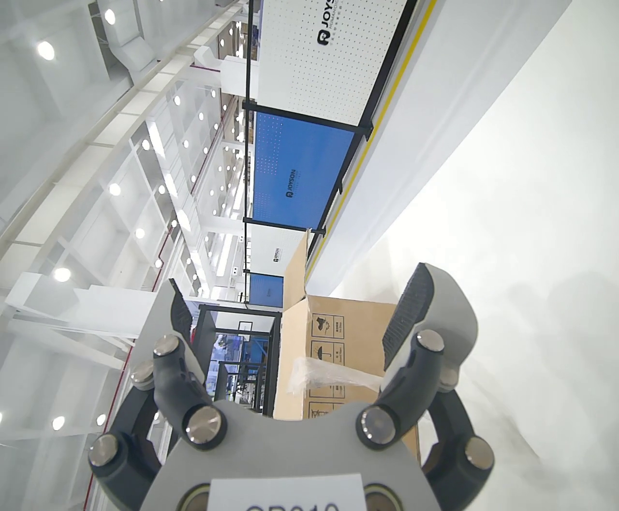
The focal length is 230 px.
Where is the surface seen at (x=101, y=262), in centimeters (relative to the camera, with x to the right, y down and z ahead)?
(-350.5, 12.6, 395.1)

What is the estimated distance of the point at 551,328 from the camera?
171 millimetres

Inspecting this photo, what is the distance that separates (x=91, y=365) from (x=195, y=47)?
6.706m

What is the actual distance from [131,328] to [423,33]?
4.239 m

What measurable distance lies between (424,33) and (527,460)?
2.060 metres

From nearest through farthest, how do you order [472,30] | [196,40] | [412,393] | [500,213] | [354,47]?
[412,393]
[500,213]
[472,30]
[354,47]
[196,40]

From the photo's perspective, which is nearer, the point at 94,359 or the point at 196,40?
the point at 94,359

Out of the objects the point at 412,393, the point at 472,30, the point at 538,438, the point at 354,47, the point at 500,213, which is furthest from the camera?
the point at 354,47

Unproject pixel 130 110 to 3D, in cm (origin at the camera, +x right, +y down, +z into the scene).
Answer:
(-319.6, -269.8, 410.6)

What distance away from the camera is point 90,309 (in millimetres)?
3077

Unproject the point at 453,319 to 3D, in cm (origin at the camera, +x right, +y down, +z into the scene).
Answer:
(5.0, 2.1, 7.6)

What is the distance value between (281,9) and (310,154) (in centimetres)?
108.1

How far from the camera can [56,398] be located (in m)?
3.065

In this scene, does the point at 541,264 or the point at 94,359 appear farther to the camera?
the point at 94,359

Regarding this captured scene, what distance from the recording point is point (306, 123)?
2.036 meters

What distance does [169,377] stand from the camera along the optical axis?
0.227ft

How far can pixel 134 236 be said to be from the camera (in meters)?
4.553

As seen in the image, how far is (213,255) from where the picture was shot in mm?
6067

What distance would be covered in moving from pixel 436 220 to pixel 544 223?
14.2cm

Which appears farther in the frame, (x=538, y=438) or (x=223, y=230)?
(x=223, y=230)

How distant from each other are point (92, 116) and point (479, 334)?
5987mm

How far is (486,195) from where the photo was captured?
0.803 ft

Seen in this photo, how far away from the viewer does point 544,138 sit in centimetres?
18.6
